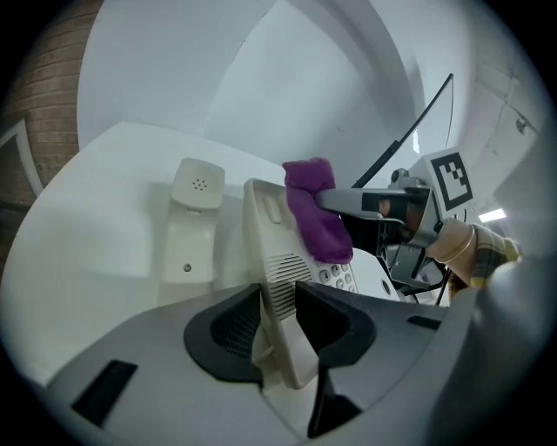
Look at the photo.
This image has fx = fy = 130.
> Need the closer of the surface at 375,115 and the keypad at 335,274 to the camera.
The keypad at 335,274 is nearer the lens.
> Say which is nearer to the lens: the surface at 204,255 or the surface at 376,291.
the surface at 204,255
> Estimate the distance between the camera and the surface at 191,216.
About 0.108 m from the camera.
> how much further back is the surface at 176,152 compared to the surface at 284,304
About 0.111 m.
> 0.04 m — is the surface at 245,306 closer than that to the camera? Answer yes or no.
no
